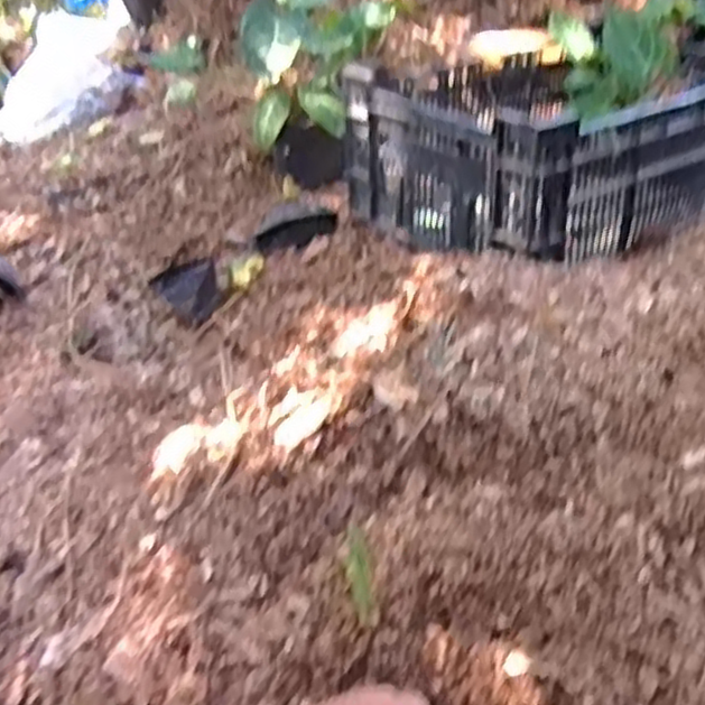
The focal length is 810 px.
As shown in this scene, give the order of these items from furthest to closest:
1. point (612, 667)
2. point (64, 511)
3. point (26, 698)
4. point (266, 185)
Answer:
point (266, 185) > point (64, 511) > point (26, 698) > point (612, 667)

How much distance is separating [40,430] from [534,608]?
2.223 ft

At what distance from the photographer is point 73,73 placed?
227.1 centimetres

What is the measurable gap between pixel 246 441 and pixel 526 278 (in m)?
0.343

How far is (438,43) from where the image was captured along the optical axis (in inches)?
71.96

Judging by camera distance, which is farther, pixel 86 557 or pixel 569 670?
pixel 86 557

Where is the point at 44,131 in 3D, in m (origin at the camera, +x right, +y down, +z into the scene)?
(-0.728, -0.522, 1.914)

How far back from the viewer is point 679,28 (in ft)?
5.417

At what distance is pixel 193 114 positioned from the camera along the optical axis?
1.841 metres

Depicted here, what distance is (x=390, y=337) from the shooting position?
0.910 meters

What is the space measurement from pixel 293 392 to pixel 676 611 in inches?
15.66

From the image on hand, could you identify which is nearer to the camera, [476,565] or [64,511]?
[476,565]

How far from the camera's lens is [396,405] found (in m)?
0.775

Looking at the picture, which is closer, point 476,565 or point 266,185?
point 476,565

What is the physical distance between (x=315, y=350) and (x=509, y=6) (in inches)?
52.62

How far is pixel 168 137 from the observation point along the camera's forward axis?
175.0 centimetres

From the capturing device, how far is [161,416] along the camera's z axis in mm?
950

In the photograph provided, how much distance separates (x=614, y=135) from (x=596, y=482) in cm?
50.3

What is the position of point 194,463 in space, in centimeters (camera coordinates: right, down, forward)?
(-15.7, 11.0, 81.8)

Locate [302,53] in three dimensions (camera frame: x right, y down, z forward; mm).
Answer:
(-92, -545, 1462)

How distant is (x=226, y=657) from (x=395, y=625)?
14.5 centimetres

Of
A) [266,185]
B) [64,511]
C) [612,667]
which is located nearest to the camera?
[612,667]

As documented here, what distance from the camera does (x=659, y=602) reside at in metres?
0.689
